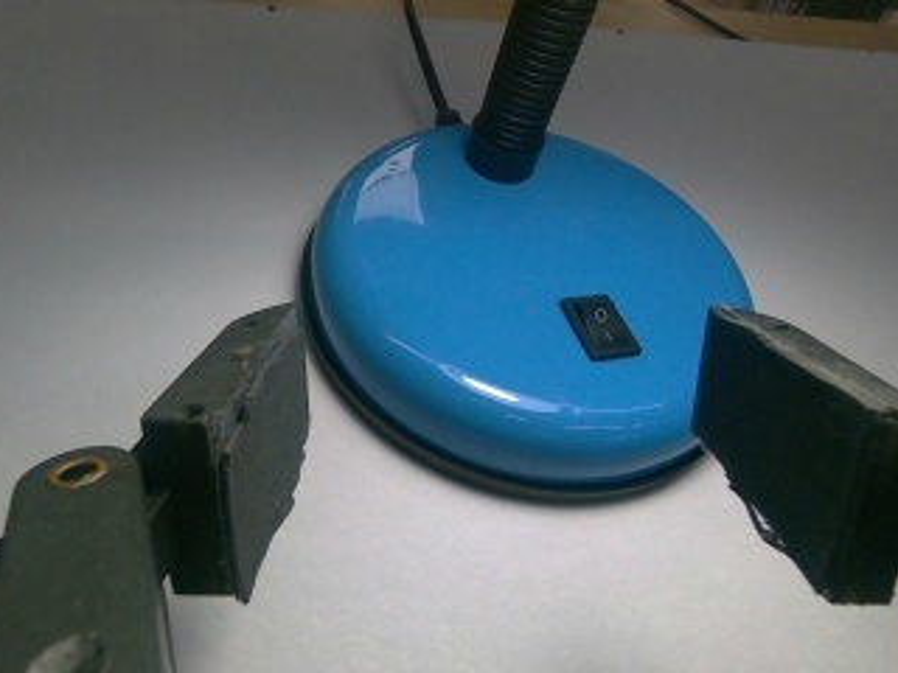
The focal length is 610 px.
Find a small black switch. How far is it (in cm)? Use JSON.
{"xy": [604, 332], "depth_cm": 16.2}
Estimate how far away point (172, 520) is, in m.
0.067
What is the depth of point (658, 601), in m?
0.146
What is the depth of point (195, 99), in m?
0.242
